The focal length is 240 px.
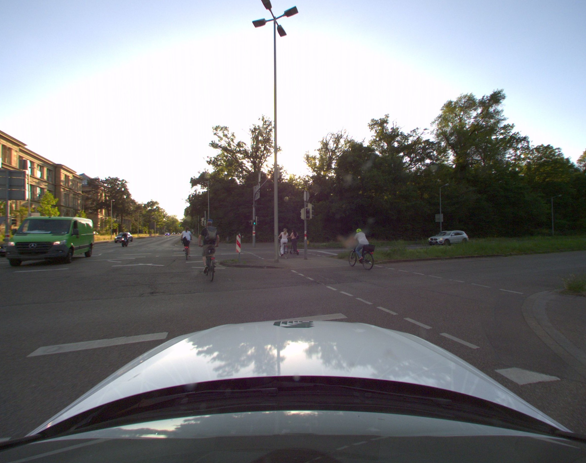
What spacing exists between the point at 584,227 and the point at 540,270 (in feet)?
231

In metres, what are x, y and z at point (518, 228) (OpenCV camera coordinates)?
(40.85, -0.51, 44.39)

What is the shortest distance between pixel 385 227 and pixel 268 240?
16.0 metres

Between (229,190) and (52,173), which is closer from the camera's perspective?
(229,190)

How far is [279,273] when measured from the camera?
28.6 feet

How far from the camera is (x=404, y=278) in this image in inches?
312

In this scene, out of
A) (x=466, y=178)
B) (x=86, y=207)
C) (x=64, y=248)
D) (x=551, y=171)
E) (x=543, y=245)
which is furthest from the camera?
(x=86, y=207)

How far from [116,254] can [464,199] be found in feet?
130

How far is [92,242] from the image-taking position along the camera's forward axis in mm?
15344

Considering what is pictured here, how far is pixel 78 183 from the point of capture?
63.7 meters

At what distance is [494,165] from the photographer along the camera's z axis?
35.3 meters

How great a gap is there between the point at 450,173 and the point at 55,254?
53576 mm

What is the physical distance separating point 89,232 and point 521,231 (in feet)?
202

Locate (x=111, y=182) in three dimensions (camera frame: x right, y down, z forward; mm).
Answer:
(-55630, -14931, 73344)

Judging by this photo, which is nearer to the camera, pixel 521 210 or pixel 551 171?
pixel 521 210

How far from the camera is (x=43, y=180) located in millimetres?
48130

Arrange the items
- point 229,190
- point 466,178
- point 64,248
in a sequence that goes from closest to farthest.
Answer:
point 64,248 → point 229,190 → point 466,178

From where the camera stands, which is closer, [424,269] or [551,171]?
[424,269]

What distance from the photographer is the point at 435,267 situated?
409 inches

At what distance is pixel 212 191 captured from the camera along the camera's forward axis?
1513 inches

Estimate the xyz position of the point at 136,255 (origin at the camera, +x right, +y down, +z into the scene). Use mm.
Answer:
(-10107, 1550, 15589)

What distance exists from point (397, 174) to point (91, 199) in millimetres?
83300

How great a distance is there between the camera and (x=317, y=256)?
50.2 ft
